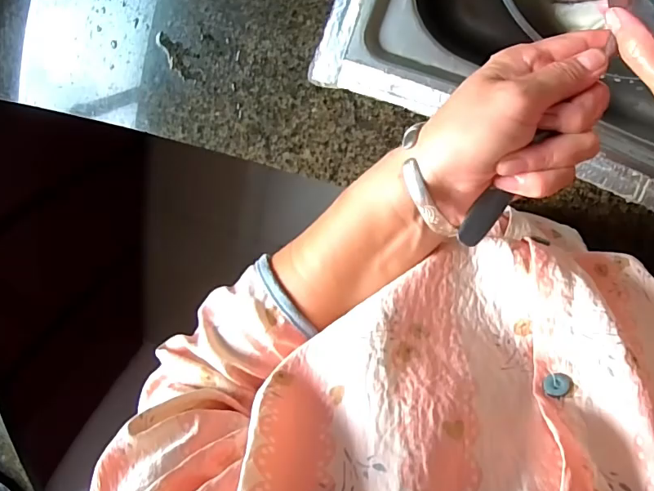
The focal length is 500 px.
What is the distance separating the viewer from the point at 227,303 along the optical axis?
11.75 inches

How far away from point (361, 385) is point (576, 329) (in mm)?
108

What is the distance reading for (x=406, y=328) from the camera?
242 mm

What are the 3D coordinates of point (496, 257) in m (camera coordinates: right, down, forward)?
(0.093, 0.006, 0.266)

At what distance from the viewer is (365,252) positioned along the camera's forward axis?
267 millimetres

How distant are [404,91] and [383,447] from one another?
0.34 metres

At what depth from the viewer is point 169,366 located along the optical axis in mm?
301

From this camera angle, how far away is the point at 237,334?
289 millimetres

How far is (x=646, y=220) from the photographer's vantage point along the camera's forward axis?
0.43 m

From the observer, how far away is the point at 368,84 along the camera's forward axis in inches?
17.57

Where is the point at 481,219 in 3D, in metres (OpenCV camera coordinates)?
(0.080, -0.014, 0.253)

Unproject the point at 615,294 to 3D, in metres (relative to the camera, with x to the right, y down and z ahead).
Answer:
(0.169, 0.027, 0.259)

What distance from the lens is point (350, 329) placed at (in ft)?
0.82

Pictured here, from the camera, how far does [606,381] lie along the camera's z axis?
192 millimetres
